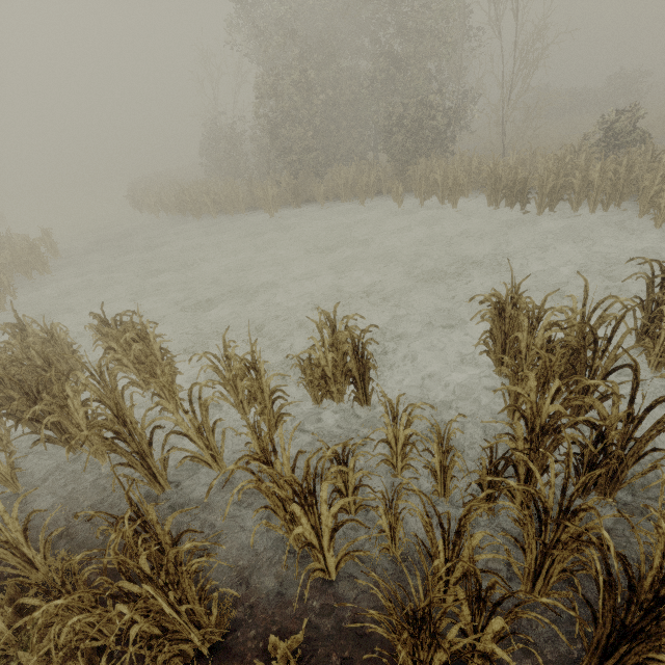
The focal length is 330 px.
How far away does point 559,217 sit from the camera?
11805 mm

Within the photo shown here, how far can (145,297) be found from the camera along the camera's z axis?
11.8m

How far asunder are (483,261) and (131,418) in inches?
381

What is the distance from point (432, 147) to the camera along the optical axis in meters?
18.1

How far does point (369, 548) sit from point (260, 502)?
159 centimetres

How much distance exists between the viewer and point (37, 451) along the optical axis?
6.10 metres

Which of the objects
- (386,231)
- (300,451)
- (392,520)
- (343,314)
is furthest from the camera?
(386,231)

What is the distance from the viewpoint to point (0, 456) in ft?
20.1

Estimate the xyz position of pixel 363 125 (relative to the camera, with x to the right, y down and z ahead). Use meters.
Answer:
(2.04, -13.77, 22.09)

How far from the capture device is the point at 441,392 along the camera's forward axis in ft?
19.1

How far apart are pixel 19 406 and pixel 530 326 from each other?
7.88 meters

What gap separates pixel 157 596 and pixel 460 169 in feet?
57.8

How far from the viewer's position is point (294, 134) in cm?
1877

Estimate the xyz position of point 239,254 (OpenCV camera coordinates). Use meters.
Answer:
(-4.02, -3.39, 14.37)

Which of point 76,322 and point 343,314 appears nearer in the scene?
point 343,314

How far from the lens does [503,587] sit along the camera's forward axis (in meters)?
1.82

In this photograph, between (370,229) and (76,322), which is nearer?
(76,322)

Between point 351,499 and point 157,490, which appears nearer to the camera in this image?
point 351,499

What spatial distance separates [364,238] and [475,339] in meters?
7.86

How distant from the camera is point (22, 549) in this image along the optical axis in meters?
3.83

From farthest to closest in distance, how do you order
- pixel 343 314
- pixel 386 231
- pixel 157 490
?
pixel 386 231
pixel 343 314
pixel 157 490

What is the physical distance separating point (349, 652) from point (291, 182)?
19561 millimetres

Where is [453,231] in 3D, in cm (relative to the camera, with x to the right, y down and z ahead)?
(455, -380, 1248)
